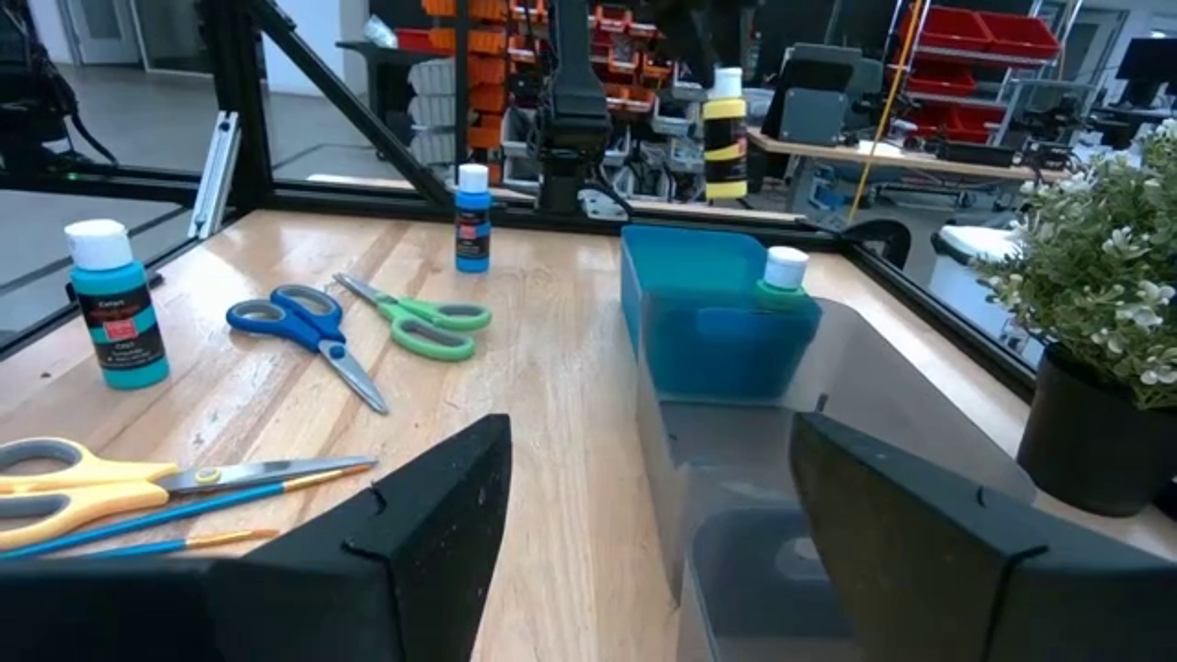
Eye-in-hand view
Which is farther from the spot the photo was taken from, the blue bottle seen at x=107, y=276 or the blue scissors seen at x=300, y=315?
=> The blue scissors
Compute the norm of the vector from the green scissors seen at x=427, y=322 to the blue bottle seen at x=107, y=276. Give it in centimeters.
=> 19.7 centimeters
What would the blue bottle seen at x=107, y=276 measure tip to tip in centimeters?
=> 10.3 centimeters
